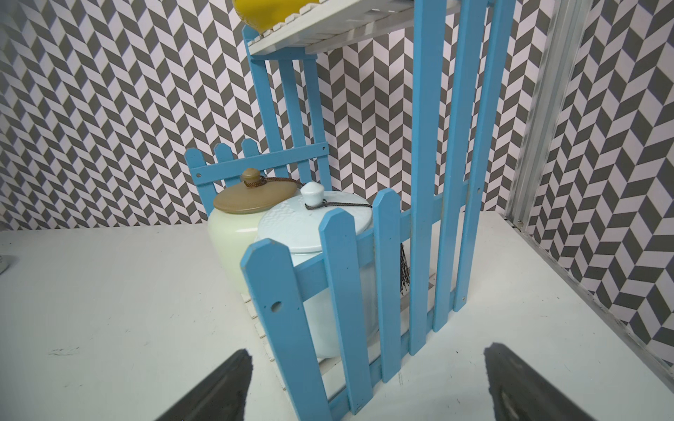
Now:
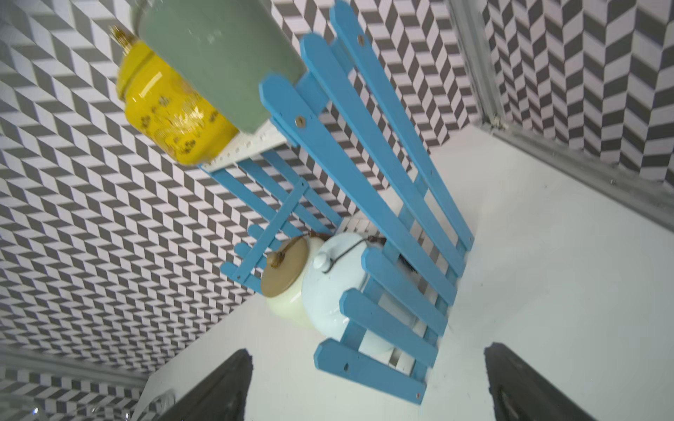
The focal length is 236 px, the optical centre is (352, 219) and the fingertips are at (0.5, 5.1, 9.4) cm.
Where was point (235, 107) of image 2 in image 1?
out of view
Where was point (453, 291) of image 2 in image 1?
[421, 340]
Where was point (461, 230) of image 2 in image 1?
[462, 282]
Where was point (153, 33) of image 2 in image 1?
out of view
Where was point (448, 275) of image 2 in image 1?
[429, 315]
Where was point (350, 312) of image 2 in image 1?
[329, 240]
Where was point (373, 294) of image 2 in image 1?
[363, 250]
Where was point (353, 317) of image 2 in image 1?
[328, 252]
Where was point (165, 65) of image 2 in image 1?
out of view
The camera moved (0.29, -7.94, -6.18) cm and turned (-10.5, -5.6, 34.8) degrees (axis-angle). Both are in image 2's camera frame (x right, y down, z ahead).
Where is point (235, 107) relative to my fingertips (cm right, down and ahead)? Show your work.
Same point in image 1: out of view, so can't triangulate
Estimated depth ≈ 17.6 cm
Right of the camera ≈ -8.8 cm
Down from the camera ≈ -7.9 cm
Offset = (right, down, depth) - fingertips = (-8.8, -7.9, 17.6) - (0.5, 5.1, 9.4) = (-9.3, -13.0, 8.2) cm
Would closing now pinch that exact spot? no
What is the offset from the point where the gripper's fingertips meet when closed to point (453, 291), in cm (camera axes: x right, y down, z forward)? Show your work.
Same point in image 1: (421, 340)
Lens distortion: small
Corrected for the turn = (421, 340) rotated by (10.5, 5.6, -34.8) degrees = (486, 231)
Disparity in y = 231 - 291 = -60 px
Pixels from centre = 231 - 219 = 12 px
Depth = (focal length · move down - pixels from centre · move ahead) / disparity = (236 · (-7.94) - 12 · (-6.18)) / (-60) = (-1873.84 - (-74.16)) / (-60) = -1799.68 / (-60) = 30.0 cm
Right of the camera ≈ 12.7 cm
Down from the camera ≈ 8.5 cm
Offset = (right, down, depth) - fingertips = (12.7, 8.5, 30.0) - (0.5, 5.1, 9.4) = (12.2, 3.4, 20.6) cm
Would closing now pinch that exact spot? no
